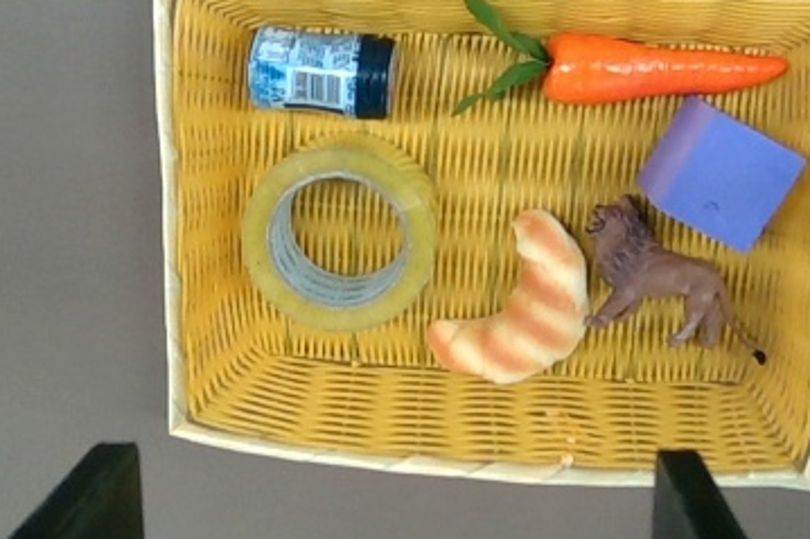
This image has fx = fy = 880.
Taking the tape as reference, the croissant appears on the right side in the photo.
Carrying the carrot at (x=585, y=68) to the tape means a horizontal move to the left in the frame.
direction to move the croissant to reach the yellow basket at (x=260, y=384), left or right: left
